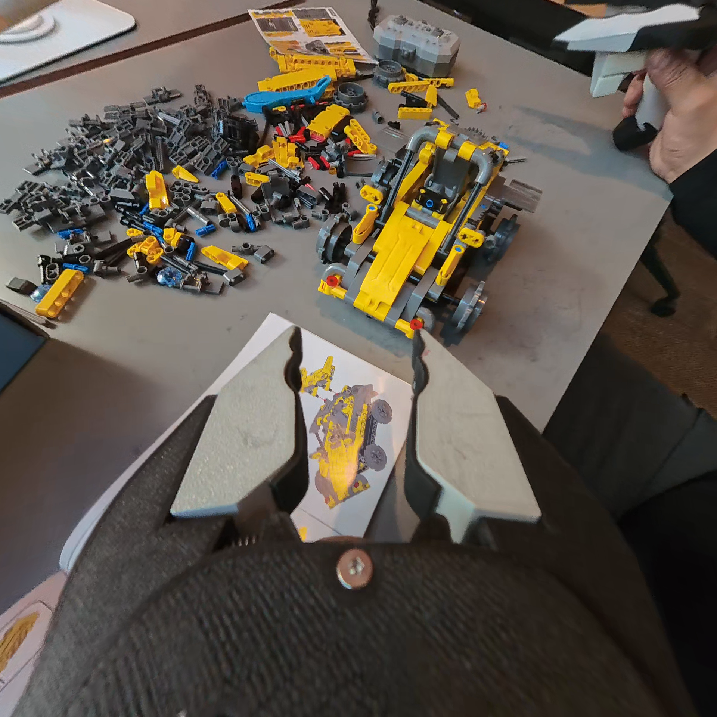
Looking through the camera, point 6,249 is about 22.8cm away.
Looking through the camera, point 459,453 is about 7.4cm away.
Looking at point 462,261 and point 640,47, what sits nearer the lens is point 462,261.
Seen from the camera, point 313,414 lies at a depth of 19.5cm.
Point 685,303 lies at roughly 117.8cm from the camera.
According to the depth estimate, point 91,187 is 25.6cm from the camera.
